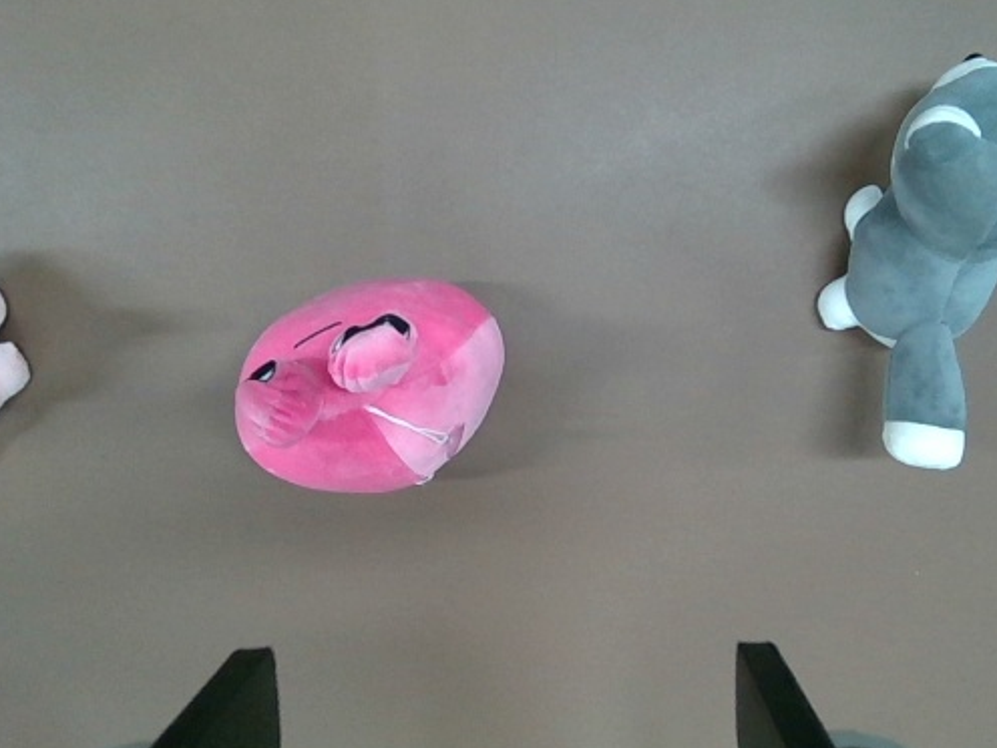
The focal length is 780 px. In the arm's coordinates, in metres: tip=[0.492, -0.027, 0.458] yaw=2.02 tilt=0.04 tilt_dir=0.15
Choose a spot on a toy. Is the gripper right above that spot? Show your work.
Toy: at (368, 383)
Going straight down, the gripper lands at: (547, 360)
Offset right in the picture ≈ -0.095 m
Offset up in the picture ≈ 0.014 m, ignoring height (the point only appears below the landing spot because of the viewpoint)
Picture right, in the arm's axes = (cos(yaw), sin(yaw)) = (cos(2.02), sin(2.02)) = (-0.434, 0.901)
Picture up, in the arm's axes = (-sin(yaw), cos(yaw)) = (-0.901, -0.434)
Move = offset right · picture right + offset up · picture up = -0.095 · (-0.434, 0.901) + 0.014 · (-0.901, -0.434) = (0.029, -0.092) m
Target = tip + move = (0.492, -0.027) + (0.029, -0.092) = (0.521, -0.119) m
Length of the move = √(0.029² + (-0.092)²) = 0.096 m
Lined up (within 0.02 m)? 0.096 ≥ 0.02, so no
